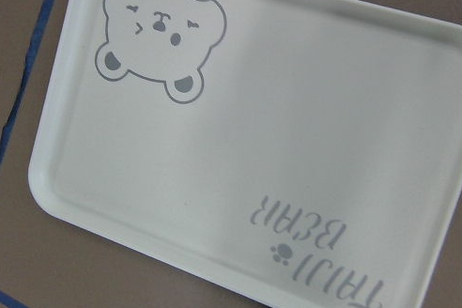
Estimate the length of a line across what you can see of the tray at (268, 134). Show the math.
True size ≈ 31.2 cm
Edges: (47, 92), (458, 193)
Apparent size = √((458 − 47)² + (193 − 92)²) = 423 px
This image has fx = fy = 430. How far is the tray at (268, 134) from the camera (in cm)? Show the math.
Distance = focal length × true size ÷ apparent size = 430 × 31.2 ÷ 423 = 31.7 cm
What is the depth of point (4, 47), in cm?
37.1
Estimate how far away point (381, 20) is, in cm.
29.6
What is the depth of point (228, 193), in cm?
32.8
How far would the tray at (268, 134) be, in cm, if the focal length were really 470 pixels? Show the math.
Distance = focal length × true size ÷ apparent size = 470 × 31.2 ÷ 423 = 34.7 cm
